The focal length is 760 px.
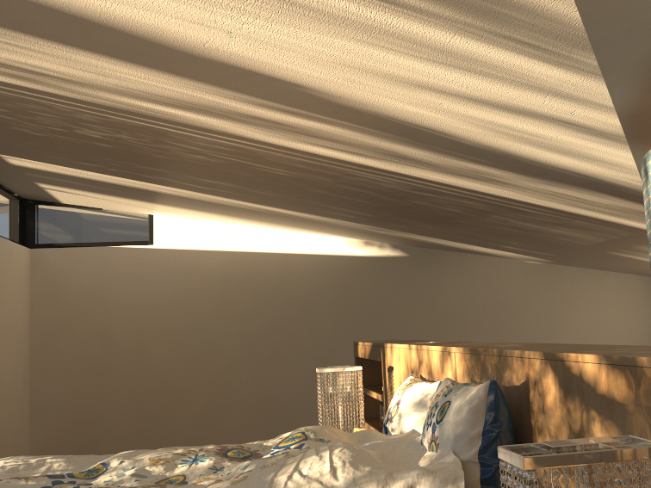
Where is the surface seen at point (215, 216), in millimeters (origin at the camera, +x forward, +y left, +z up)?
(7263, 1028, 260)

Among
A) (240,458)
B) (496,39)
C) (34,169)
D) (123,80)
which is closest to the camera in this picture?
(496,39)

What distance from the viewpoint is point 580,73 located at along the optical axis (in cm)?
278

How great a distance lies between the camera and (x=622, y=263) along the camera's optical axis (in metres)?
7.31

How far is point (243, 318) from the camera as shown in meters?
7.51

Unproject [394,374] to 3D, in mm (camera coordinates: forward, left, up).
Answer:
(4202, -384, -724)

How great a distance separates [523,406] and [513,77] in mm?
1325

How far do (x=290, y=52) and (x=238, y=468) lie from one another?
1548 millimetres

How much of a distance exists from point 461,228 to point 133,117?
3.16 m

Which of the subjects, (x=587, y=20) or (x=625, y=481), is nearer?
(x=625, y=481)

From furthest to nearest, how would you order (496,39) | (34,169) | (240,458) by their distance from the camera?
(34,169) > (240,458) > (496,39)

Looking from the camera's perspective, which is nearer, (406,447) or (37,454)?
(406,447)

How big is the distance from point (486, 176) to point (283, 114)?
1391 mm

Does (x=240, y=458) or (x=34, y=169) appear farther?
(x=34, y=169)

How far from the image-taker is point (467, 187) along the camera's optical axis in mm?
4842

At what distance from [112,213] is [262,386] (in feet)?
7.33

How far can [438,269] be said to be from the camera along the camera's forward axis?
25.5 feet

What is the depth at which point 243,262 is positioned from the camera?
24.8ft

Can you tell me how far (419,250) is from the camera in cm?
777

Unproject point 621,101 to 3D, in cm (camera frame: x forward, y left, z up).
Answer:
(303, -121, 58)

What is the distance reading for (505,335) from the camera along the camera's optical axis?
7.75 meters

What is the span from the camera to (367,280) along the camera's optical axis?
7675 mm

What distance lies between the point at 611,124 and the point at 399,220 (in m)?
3.14
